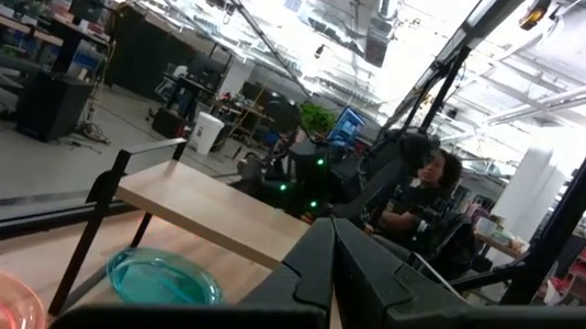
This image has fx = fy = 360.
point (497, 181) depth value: 439 cm.
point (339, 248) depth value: 8 cm.
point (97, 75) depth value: 460 cm.
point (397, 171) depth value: 78 cm.
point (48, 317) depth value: 35 cm.
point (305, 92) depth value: 509 cm.
